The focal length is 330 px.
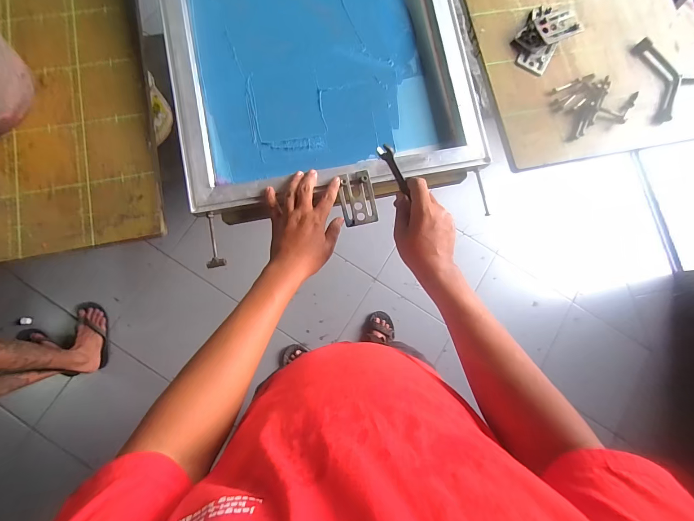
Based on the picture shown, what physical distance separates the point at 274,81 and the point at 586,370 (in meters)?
1.699

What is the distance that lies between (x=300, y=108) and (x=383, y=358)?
15.89 inches

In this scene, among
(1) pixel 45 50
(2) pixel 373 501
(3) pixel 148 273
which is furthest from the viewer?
(3) pixel 148 273

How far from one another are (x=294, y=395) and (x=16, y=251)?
479 mm

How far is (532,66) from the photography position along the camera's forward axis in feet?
1.877

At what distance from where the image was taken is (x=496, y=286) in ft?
4.798

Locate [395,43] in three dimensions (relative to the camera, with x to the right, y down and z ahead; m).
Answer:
(0.081, -0.360, 0.544)

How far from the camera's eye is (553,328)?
1.457 meters

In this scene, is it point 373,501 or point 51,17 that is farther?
point 51,17

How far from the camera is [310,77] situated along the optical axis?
53.0 centimetres

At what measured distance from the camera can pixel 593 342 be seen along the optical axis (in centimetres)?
146.6

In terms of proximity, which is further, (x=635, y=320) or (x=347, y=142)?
(x=635, y=320)

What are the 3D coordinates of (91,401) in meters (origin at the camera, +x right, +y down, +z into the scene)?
(-1.013, 0.558, 1.296)

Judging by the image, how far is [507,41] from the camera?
57.1 centimetres

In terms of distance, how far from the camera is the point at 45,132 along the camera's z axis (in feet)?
1.642

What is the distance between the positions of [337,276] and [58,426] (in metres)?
1.200

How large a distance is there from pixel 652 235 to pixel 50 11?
2.102 metres

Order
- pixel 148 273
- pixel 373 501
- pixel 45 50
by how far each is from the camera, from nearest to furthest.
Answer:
pixel 373 501, pixel 45 50, pixel 148 273

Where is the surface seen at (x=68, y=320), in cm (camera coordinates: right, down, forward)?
(-114.4, 24.5, 134.6)

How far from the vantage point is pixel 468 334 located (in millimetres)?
379

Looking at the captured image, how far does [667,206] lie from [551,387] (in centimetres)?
241.4

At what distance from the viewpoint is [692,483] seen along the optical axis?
4.058 feet

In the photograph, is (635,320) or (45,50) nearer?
(45,50)
